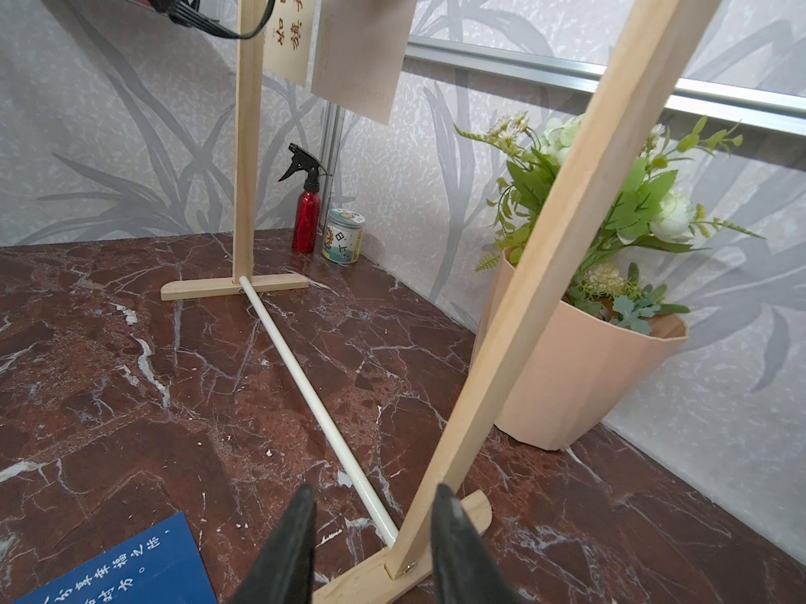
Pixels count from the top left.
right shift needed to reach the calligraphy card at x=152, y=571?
No.
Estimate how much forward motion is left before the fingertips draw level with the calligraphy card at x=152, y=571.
0.069 metres.
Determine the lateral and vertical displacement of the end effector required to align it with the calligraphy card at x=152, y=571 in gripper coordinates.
Left by 0.153 metres, down by 0.172 metres.
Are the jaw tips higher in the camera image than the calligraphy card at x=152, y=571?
Yes.
